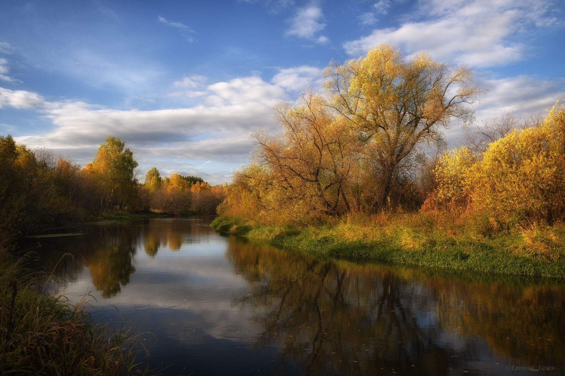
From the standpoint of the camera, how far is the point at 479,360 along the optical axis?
5.99m

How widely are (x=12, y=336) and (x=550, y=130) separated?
19027mm

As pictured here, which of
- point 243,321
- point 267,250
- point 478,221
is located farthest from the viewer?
point 267,250

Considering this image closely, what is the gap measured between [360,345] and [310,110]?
1858 centimetres

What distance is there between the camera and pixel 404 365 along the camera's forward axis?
5.73 metres

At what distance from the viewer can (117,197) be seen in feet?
185

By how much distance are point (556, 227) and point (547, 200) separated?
1.26 metres

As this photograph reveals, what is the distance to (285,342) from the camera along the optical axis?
265 inches

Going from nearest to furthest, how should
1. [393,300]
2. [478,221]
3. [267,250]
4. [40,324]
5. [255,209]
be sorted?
[40,324] < [393,300] < [478,221] < [267,250] < [255,209]

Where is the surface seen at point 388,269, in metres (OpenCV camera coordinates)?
(4.39, 3.35, 14.33)

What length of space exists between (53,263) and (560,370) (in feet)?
54.5

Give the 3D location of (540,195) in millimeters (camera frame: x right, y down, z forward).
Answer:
(10216, 309, 13750)

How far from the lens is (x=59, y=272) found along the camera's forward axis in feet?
42.9

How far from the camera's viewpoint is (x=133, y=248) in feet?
69.1

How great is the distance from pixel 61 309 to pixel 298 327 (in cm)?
459

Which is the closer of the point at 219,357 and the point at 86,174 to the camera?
the point at 219,357

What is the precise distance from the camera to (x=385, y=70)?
2384 centimetres

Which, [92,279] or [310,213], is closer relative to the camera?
[92,279]

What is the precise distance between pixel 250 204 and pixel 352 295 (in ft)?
71.9

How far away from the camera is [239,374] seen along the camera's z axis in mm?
5512

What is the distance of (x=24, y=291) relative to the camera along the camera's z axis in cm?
548

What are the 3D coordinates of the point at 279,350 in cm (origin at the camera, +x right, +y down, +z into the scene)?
(-5, 299, 639)
